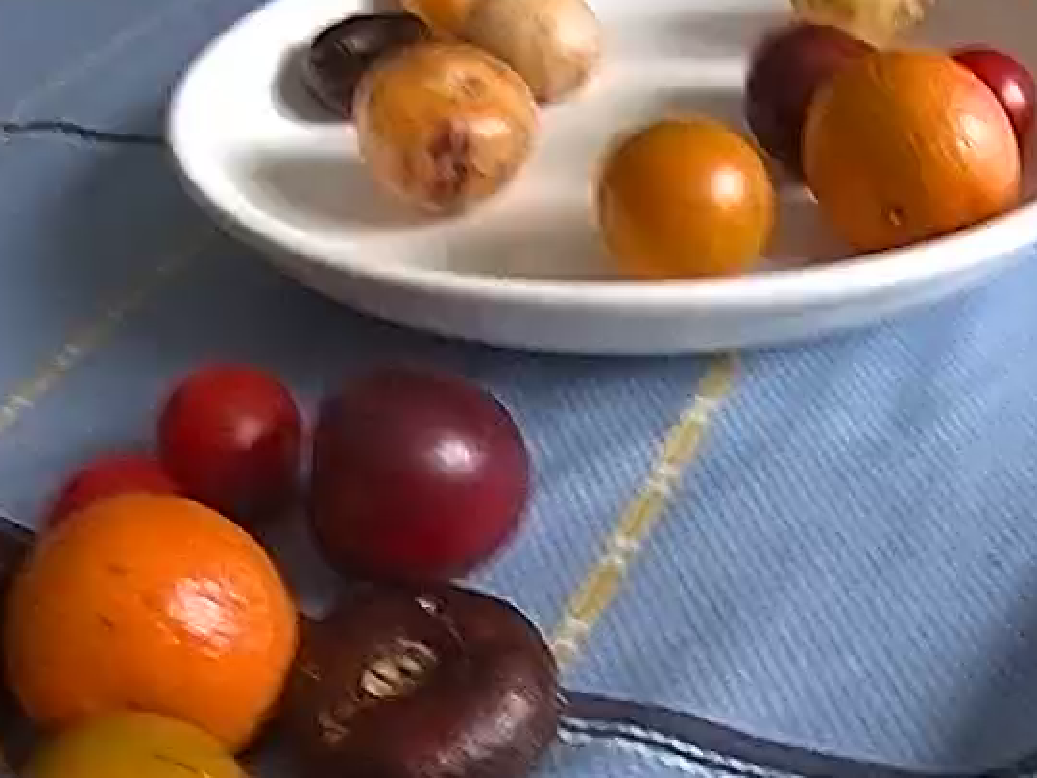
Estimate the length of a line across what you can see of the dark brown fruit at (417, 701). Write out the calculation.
Actual size ≈ 4.1 cm
Opposite edges: (285, 698), (560, 705)
Size in the image = sqrt((560 - 285)^2 + (705 - 698)^2) = 275 px
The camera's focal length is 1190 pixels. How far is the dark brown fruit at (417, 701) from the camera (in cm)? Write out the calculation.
Depth = focal length * actual size / size in the image = 1190 * 4.1 / 275 = 17.7 cm
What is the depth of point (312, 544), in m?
0.218
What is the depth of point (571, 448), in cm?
23.6
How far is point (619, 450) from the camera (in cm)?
23.3
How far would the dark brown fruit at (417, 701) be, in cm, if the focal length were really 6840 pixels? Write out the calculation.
Depth = focal length * actual size / size in the image = 6840 * 4.1 / 275 = 102.0 cm
